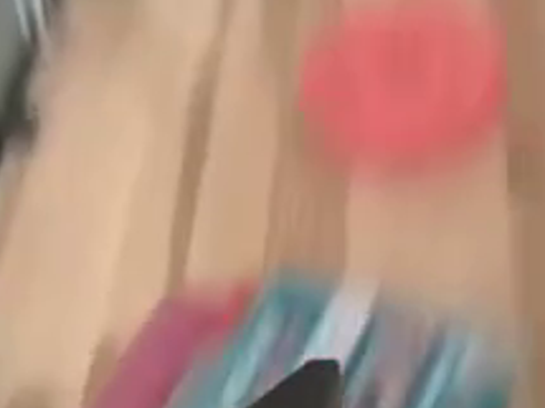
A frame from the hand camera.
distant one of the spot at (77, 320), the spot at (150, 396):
the spot at (77, 320)
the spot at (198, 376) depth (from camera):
14.1 inches
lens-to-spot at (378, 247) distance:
16.8 inches
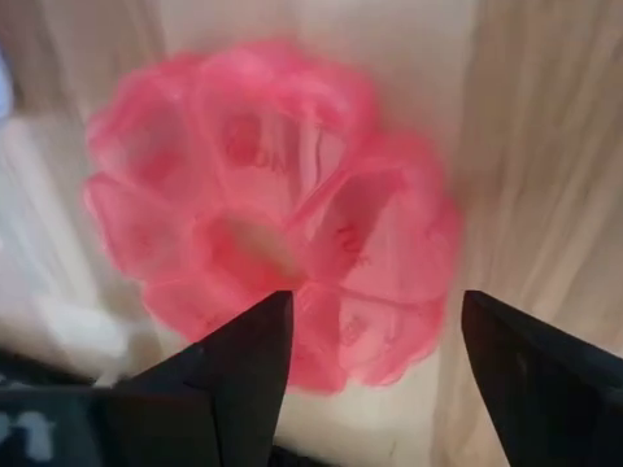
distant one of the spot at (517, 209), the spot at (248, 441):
the spot at (517, 209)
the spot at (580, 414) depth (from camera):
2.4 inches
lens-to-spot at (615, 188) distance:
4.1 inches
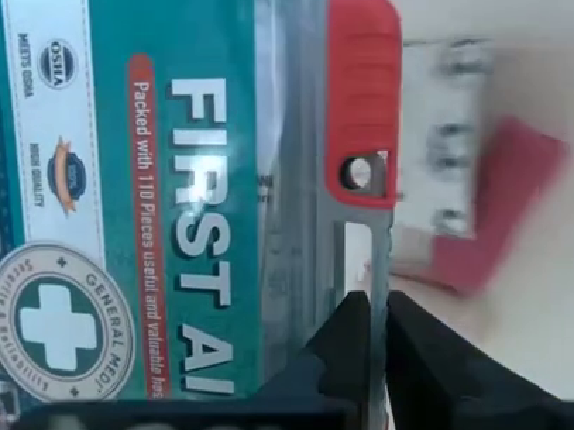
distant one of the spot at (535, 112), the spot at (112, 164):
the spot at (535, 112)
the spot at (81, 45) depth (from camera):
4.0 inches
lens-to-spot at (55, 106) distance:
4.2 inches
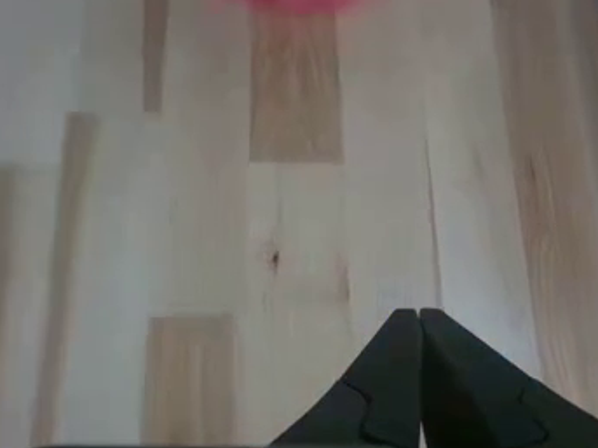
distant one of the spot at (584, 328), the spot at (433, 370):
the spot at (584, 328)
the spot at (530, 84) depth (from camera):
11.7 inches
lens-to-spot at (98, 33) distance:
12.0 inches
